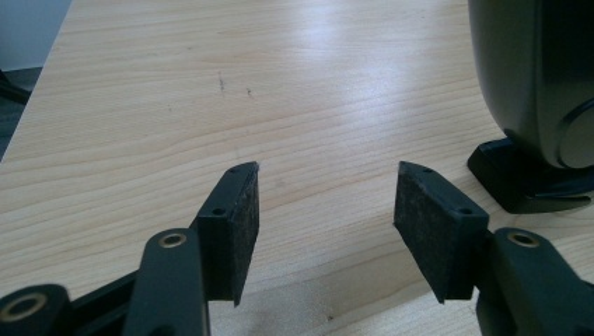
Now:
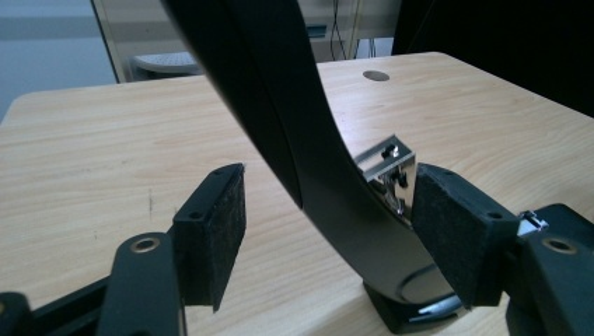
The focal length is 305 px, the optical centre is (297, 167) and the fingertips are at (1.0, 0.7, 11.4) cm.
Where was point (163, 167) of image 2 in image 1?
[230, 53]
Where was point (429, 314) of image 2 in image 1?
[562, 190]
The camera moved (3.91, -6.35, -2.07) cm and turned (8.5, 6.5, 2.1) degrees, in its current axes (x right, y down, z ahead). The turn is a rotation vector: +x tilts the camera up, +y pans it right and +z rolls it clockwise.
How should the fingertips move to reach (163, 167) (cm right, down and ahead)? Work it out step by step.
In image 1: (230, 53)
Lens distortion: small
Without the rotation = (230, 53) rotated by (-8.5, -6.5, -2.1) degrees = (193, 103)
Shift in y = 103 - 167 = -64 px
Pixels from centre = 103 - 167 = -64 px
Depth = (focal length * move down - pixels from centre * move ahead) / shift = (305 * (-6.35) - (-64) * (-2.07)) / (-64) = (-1936.75 - 132.48) / (-64) = -2069.23 / (-64) = 32.3 cm
Right of the camera = (x - centre x) * depth / focal length = (163 - 297) * 32.3 / 305 = -14.2 cm
Down from the camera = (y - centre y) * depth / focal length = (167 - 167) * 32.3 / 305 = 0.0 cm
Offset = (right, down, depth) - fingertips = (-14.2, 0.0, 32.3) - (1.0, 0.7, 11.4) = (-15.2, -0.7, 20.9) cm
Between the fingers? no
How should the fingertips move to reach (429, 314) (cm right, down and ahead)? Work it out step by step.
In image 1: (562, 190)
Lens distortion: small
Without the rotation = (562, 190) rotated by (-8.5, -6.5, -2.1) degrees = (512, 224)
Shift in y = 224 - 314 = -90 px
Pixels from centre = 224 - 167 = 57 px
Depth = (focal length * move down - pixels from centre * move ahead) / shift = (305 * (-6.35) - 57 * (-2.07)) / (-90) = (-1936.75 - (-117.99)) / (-90) = -1818.76 / (-90) = 20.2 cm
Right of the camera = (x - centre x) * depth / focal length = (429 - 297) * 20.2 / 305 = 8.7 cm
Down from the camera = (y - centre y) * depth / focal length = (314 - 167) * 20.2 / 305 = 9.7 cm
Offset = (right, down, depth) - fingertips = (8.7, 9.7, 20.2) - (1.0, 0.7, 11.4) = (7.7, 9.0, 8.8) cm
Between the fingers? no
